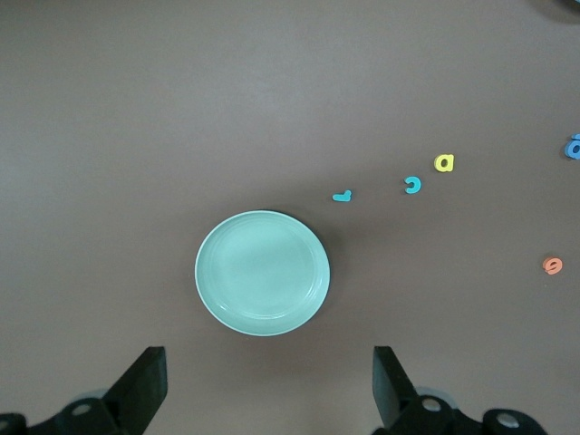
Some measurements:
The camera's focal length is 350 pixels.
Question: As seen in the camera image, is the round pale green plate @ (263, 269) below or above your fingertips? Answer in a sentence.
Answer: The round pale green plate @ (263, 269) appears above the fingertips in the camera image.

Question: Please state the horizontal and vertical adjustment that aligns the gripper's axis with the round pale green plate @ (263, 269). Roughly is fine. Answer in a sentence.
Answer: The sideways and vertical offset from the gripper's axis to the round pale green plate @ (263, 269) is 36 mm to the left and 44 mm down.

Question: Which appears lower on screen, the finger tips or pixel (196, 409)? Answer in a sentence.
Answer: In the shot, pixel (196, 409) appears lower than the finger tips.

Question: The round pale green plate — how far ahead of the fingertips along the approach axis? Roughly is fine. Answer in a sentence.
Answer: For the fingertips to be even with the round pale green plate, the arm must advance 370 mm.

